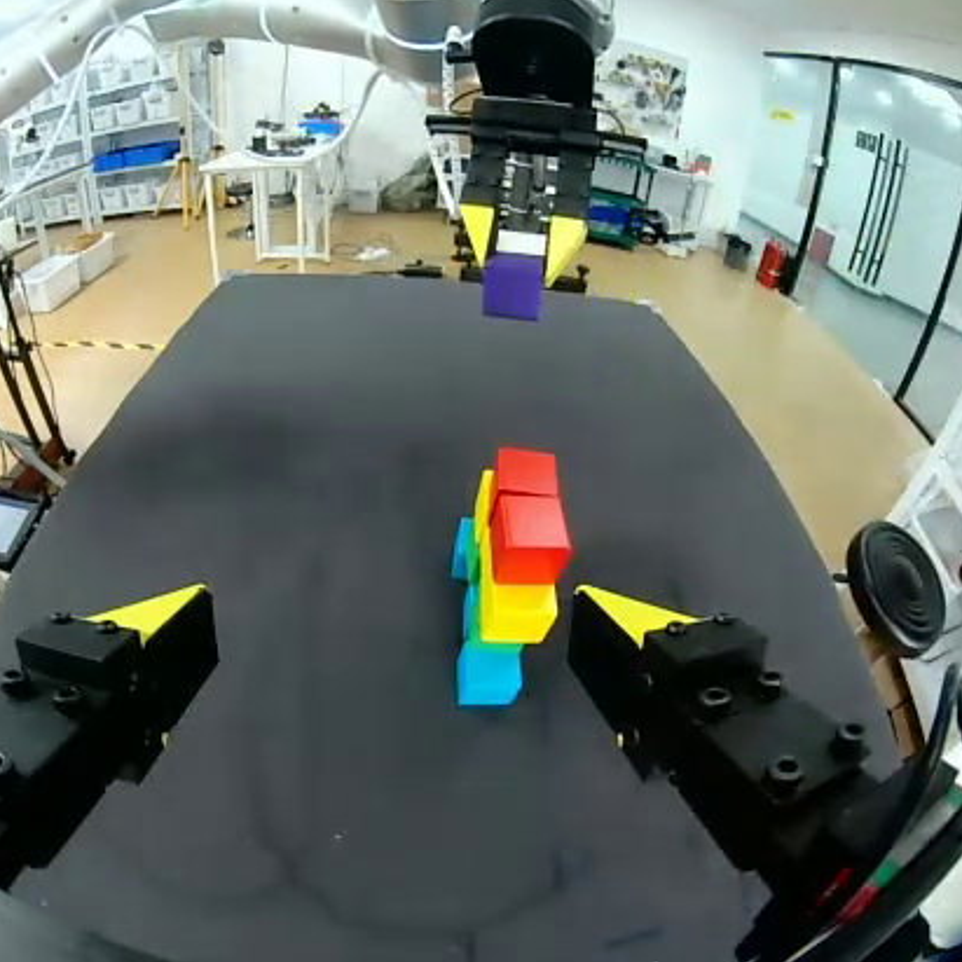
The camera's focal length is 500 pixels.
Pulling a blind down over this picture from the top, which disappears first: the purple cube located at (x=513, y=275) or the yellow cube located at (x=518, y=614)? -> The purple cube
Viewed upside down, would the purple cube located at (x=513, y=275) look higher in the photo than the red cube located at (x=527, y=530)? -> No
